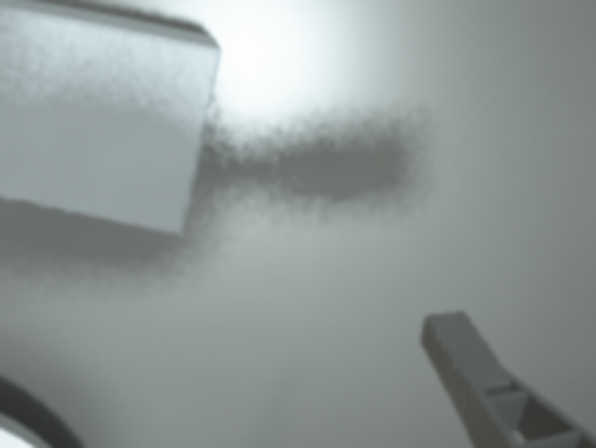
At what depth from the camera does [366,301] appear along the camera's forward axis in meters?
0.193

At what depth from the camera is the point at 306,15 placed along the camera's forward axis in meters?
0.151

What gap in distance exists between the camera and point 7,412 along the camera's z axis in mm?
189

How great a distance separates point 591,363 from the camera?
0.772ft

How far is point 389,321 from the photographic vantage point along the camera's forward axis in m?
0.199

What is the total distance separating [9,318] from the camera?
17.2 centimetres

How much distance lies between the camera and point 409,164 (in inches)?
6.91

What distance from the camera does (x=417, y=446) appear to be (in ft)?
0.759

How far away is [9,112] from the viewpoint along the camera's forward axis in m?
0.111
